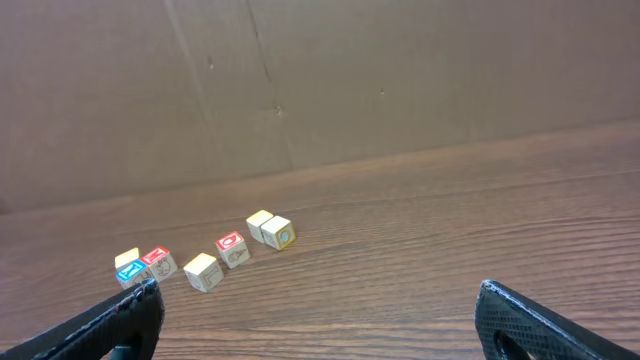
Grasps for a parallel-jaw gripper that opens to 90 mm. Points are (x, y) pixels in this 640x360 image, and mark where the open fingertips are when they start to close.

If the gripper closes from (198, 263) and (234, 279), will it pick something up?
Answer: Yes

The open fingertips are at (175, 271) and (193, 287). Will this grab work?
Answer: No

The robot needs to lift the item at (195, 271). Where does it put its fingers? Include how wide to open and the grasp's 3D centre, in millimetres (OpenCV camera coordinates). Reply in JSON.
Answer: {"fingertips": [[179, 279], [238, 272]], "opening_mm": 80, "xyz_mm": [-135, 121, 401]}

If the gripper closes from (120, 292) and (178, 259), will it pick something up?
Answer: Yes

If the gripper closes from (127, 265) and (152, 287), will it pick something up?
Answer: Yes

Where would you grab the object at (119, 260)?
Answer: [[115, 290], [177, 254]]

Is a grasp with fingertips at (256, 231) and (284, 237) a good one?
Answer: No

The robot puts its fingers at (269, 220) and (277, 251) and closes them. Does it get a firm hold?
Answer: Yes

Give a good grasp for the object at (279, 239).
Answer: [[266, 254], [303, 228]]

